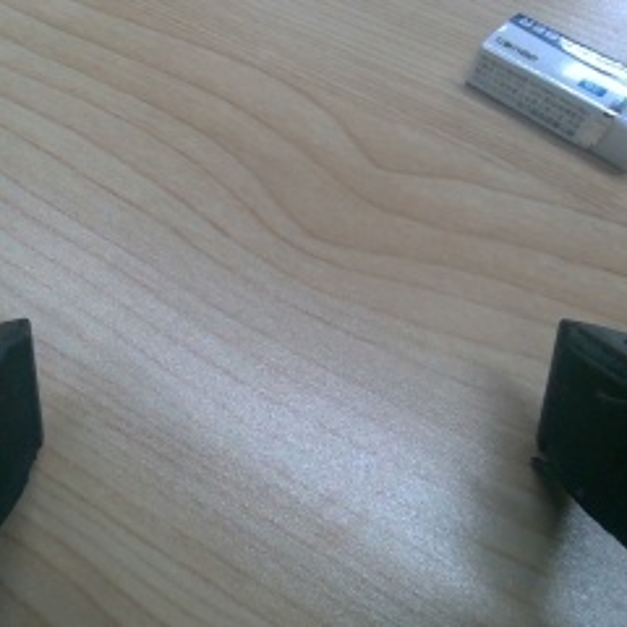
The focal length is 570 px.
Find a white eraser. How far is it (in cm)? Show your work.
Location: (557, 82)
Opposite edges: (554, 131), (596, 52)
Size in the image = √((596 − 554)² + (131 − 52)²) = 89 px
Real size ≈ 1.9 cm
Depth = focal length × real size ÷ size in the image = 570 × 1.9 ÷ 89 = 12.2 cm
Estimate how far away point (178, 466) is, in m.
0.097
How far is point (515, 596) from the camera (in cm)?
8.8
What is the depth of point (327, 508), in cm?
9.4
